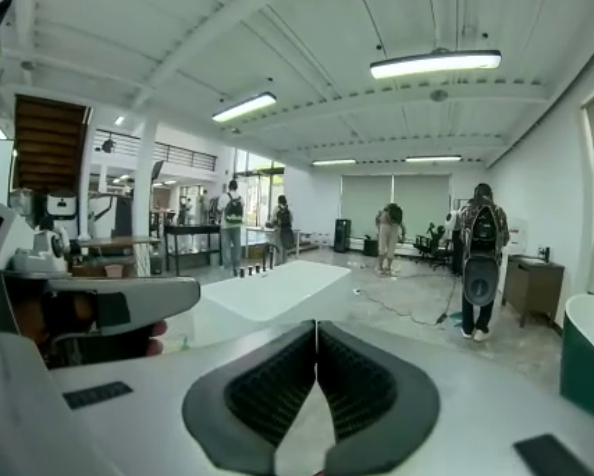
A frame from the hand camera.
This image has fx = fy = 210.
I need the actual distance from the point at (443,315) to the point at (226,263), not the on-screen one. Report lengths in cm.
368.9
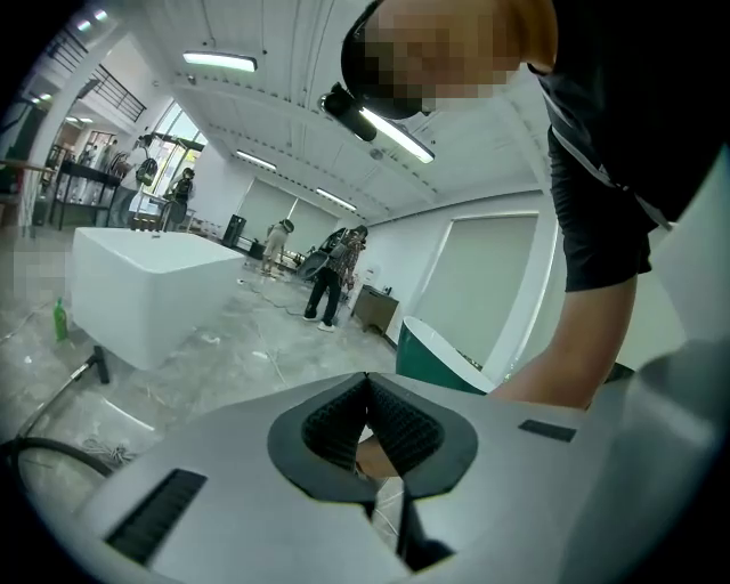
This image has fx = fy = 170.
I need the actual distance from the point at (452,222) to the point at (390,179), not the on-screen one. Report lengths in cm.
150.5
